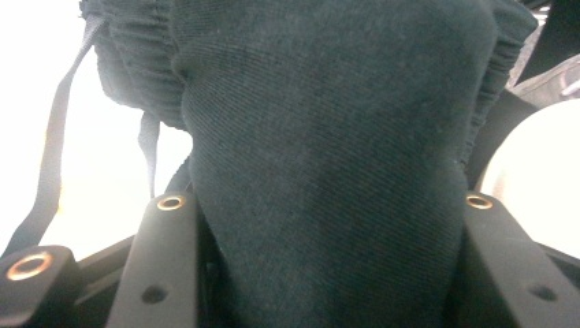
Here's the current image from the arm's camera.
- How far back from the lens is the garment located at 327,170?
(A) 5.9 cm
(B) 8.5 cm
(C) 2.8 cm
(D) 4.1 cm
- A
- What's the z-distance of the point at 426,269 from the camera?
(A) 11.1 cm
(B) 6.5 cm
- B
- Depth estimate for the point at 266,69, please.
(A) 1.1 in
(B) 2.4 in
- B
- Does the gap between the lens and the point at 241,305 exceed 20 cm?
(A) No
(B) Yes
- A
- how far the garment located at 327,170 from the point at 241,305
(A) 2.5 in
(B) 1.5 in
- B
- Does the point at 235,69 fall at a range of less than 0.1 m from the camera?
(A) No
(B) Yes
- B
